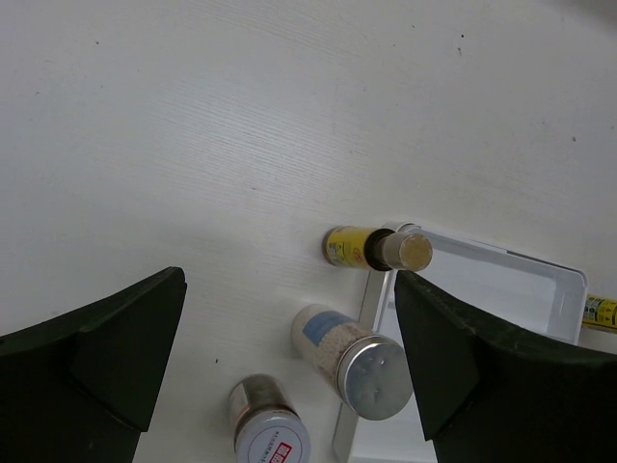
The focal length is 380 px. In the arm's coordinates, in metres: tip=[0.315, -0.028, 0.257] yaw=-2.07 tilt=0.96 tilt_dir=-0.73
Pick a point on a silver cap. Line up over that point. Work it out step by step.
Silver cap: at (373, 378)
Spot straight below the gripper: (225, 260)
Gap right in the image ≈ 0.089 m
Gap up in the image ≈ -0.079 m
Image right, in the arm's axes = (cos(yaw), sin(yaw)) = (cos(-2.07), sin(-2.07)) = (-0.479, -0.878)
Image up, in the arm's axes = (-sin(yaw), cos(yaw)) = (0.878, -0.479)
Move = gap right × image right + gap up × image up = 0.089 × (-0.479, -0.878) + (-0.079) × (0.878, -0.479) = (-0.112, -0.040) m
New position = tip + move = (0.315, -0.028) + (-0.112, -0.040) = (0.203, -0.068) m
Length of the move = √((-0.112)² + (-0.040)²) = 0.119 m
Lined up before moving (within 0.02 m)? 0.119 ≥ 0.02, so no
